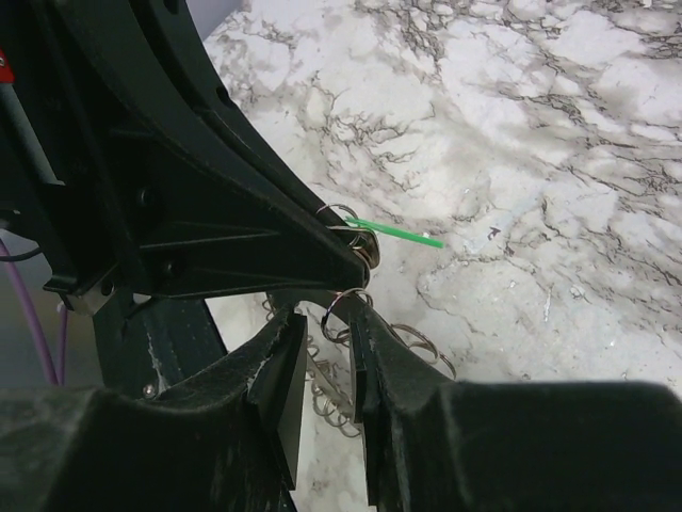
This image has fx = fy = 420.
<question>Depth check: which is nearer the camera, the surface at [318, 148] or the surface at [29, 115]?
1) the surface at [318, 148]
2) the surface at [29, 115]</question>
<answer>2</answer>
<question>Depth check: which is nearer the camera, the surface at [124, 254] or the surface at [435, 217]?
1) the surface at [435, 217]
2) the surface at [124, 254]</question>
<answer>2</answer>
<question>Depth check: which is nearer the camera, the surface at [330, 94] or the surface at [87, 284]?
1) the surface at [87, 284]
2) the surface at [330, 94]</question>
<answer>1</answer>
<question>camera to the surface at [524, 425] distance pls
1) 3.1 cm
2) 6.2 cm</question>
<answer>1</answer>
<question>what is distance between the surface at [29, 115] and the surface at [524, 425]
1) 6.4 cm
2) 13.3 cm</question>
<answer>2</answer>
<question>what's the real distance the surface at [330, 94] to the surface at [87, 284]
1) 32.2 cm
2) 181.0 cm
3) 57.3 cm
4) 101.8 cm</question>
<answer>1</answer>
